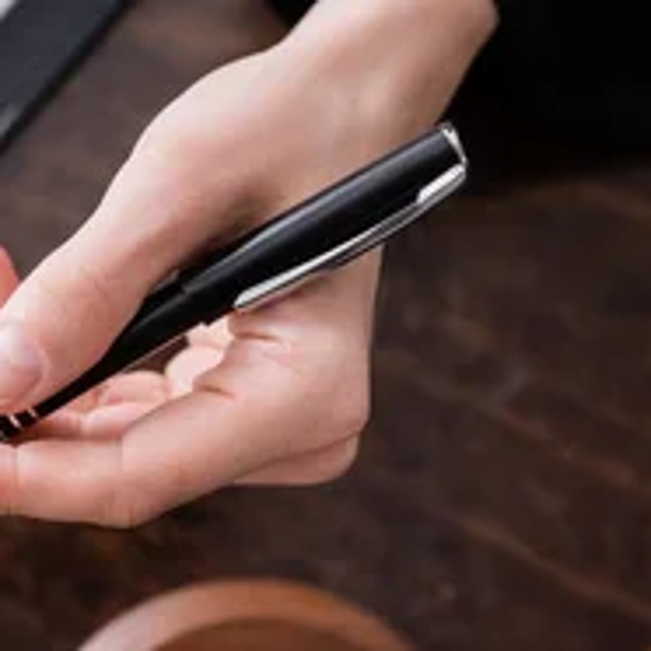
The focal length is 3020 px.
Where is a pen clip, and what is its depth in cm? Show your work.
Position in the image: (355, 243)
Opposite edges: (236, 309), (463, 176)
Apparent size = sqrt((463 - 236)**2 + (309 - 176)**2) = 263 px
Actual size ~ 4.3 cm
Distance = focal length * actual size / apparent size = 3020 * 4.3 / 263 = 49.4 cm
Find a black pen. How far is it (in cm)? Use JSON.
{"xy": [187, 306], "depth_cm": 49.9}
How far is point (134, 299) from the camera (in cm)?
49.7
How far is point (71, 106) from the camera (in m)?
0.58
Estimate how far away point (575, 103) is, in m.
0.58
